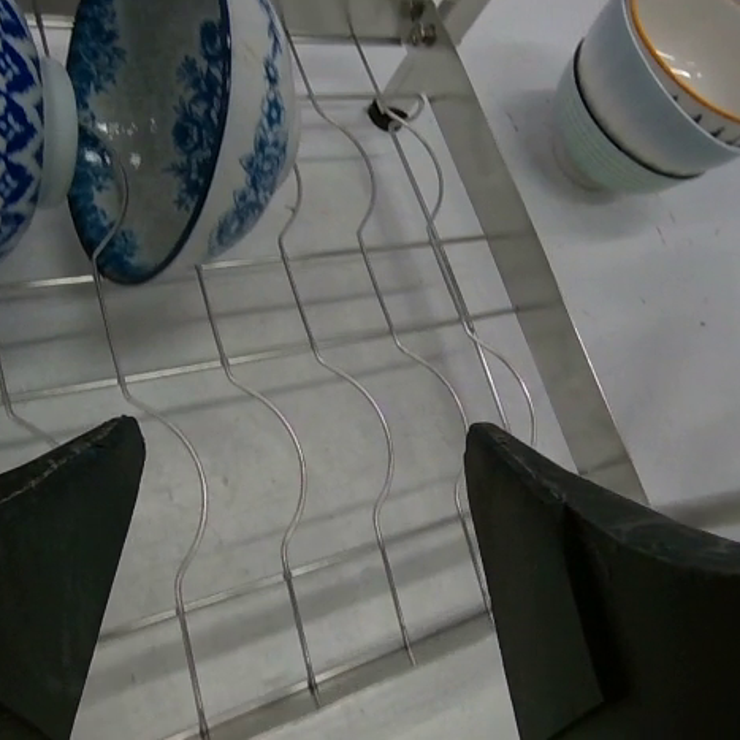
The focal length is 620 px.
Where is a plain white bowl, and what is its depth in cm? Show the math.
Pixel: (628, 99)
Edges: (591, 25), (698, 171)
Apparent size = √((698 - 591)² + (171 - 25)²) = 181 px
True size ≈ 10.3 cm
Distance = focal length × true size / apparent size = 620 × 10.3 / 181 = 35.3 cm
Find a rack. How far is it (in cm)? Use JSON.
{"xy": [305, 376], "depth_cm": 29.9}
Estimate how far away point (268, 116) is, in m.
0.182
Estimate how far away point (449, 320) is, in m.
0.341
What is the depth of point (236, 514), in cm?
26.6
